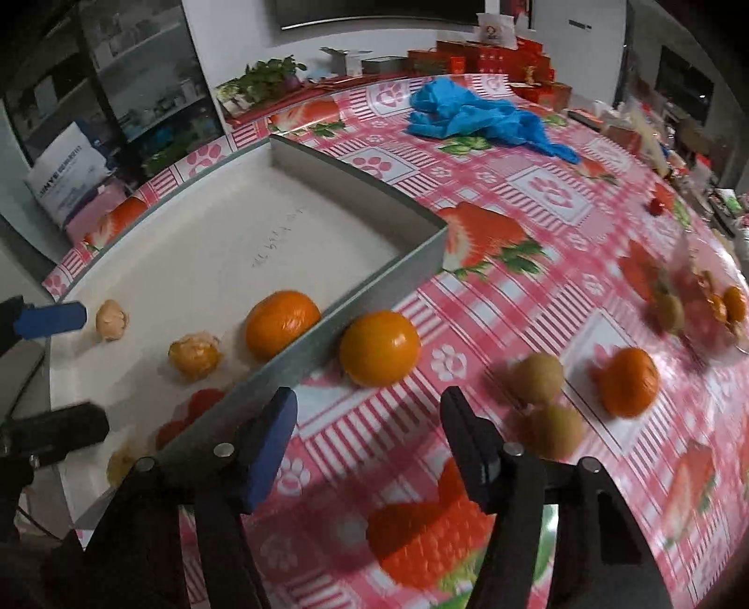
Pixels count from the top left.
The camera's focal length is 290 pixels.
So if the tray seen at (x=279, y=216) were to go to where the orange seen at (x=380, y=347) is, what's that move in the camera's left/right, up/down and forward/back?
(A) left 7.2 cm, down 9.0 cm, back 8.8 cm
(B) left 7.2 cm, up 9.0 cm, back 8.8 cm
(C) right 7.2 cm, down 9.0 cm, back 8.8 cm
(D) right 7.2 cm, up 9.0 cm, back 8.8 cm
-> (C)
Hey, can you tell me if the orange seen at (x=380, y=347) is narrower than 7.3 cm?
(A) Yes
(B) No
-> (A)
